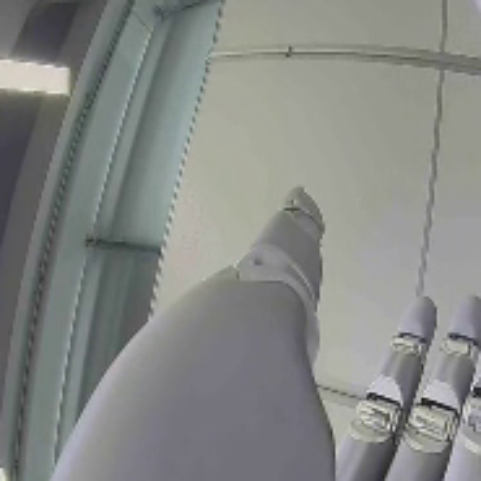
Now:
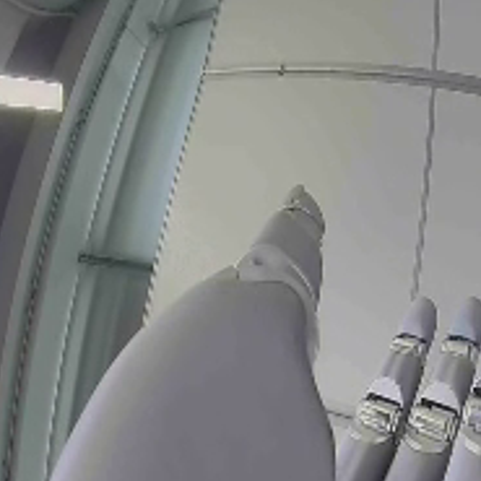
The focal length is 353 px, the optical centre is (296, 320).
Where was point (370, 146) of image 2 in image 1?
[378, 128]
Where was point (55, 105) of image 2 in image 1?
[63, 89]
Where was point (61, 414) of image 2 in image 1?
[68, 400]
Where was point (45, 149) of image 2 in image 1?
[53, 133]
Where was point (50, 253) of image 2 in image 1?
[58, 237]
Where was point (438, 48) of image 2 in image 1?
[445, 30]
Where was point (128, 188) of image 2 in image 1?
[135, 171]
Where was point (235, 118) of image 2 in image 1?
[243, 100]
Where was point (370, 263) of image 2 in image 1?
[378, 244]
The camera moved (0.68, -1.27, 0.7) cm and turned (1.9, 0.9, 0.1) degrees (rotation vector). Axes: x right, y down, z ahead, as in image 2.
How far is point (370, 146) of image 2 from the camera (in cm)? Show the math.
In image 1: (378, 128)
Lens distortion: too large to triangulate
Estimated depth ≈ 98.7 cm
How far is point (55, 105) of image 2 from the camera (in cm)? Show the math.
In image 1: (63, 89)
Lens distortion: too large to triangulate
Estimated depth ≈ 115.5 cm
